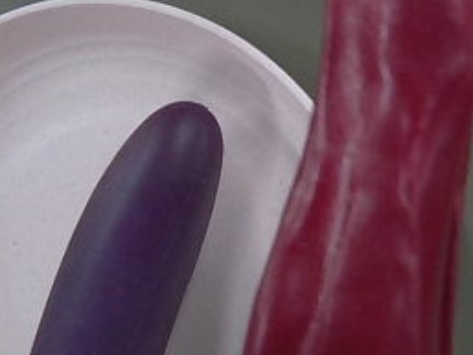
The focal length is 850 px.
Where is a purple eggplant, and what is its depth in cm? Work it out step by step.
Location: (133, 251)
Edge pixels: (51, 294), (168, 333)
Apparent span = √((168 - 51)² + (333 - 294)²) = 123 px
Actual span ≈ 4.0 cm
Distance = focal length × actual span / apparent span = 850 × 4.0 / 123 = 27.6 cm
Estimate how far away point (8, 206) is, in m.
0.317
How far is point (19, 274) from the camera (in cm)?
31.6
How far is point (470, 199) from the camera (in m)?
0.280
